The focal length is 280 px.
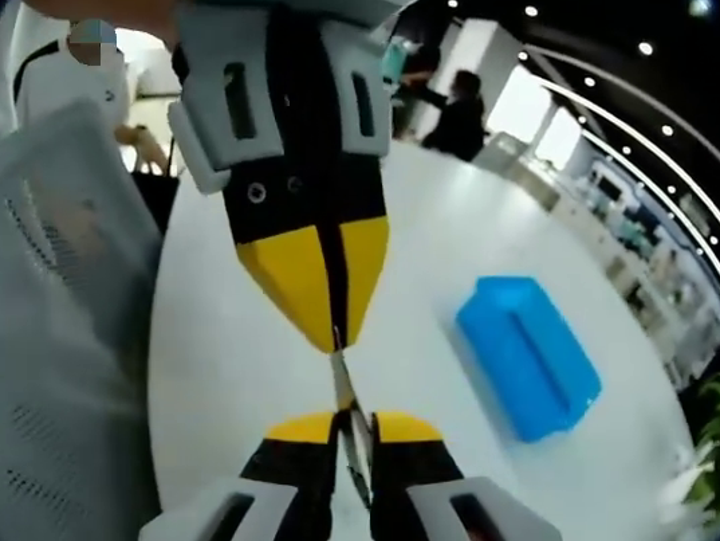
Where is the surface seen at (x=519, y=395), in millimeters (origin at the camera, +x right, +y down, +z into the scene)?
(144, 112, 209)

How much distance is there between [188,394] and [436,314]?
0.24m

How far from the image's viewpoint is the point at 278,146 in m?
0.08

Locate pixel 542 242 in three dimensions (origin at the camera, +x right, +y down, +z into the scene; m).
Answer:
(0.471, -0.072, 0.622)

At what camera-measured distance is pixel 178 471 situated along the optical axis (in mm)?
108

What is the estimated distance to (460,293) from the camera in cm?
32.8

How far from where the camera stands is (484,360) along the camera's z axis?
0.25 meters

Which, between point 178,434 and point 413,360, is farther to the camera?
point 413,360

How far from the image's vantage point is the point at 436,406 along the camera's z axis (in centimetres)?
20.6

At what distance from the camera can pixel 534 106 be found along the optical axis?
11.880 feet

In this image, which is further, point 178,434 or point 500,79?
point 500,79

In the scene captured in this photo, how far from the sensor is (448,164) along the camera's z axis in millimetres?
795

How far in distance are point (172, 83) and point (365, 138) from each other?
463.6 cm

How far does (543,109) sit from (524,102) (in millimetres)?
487

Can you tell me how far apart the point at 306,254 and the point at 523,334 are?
0.32m

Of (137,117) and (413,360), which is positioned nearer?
(413,360)

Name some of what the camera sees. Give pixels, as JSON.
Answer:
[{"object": "tweezers", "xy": [342, 377]}]

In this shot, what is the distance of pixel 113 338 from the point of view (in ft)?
0.48
